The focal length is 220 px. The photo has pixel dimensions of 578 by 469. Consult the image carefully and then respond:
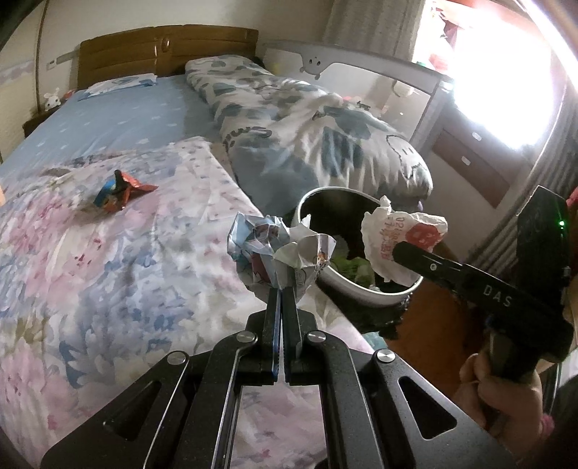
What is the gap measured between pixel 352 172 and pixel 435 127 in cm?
56.1

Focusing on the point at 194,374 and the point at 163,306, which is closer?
the point at 194,374

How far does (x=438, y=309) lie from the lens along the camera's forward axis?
106.7cm

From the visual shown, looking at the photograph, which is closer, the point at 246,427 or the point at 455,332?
the point at 246,427

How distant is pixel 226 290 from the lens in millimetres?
204

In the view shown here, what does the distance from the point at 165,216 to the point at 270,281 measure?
7.46 inches

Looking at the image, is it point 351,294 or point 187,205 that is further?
point 187,205

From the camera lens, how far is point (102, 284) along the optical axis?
0.567 ft

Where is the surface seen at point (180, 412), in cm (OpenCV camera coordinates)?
(-2.8, 5.1, 4.5)

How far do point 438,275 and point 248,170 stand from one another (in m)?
0.346

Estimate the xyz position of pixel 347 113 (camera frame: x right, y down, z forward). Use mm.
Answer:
(210, -376, 583)

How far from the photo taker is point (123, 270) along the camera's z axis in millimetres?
191

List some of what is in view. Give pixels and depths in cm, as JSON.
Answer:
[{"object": "trash bin", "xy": [363, 292], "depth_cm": 21.6}, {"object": "grey bed rail", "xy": [361, 68], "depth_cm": 82.9}]

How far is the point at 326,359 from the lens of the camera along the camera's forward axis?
0.064 metres

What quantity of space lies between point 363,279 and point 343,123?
428 millimetres

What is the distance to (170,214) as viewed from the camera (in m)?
0.258

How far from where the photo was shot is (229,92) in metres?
0.768

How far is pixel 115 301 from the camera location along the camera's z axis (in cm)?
16.6
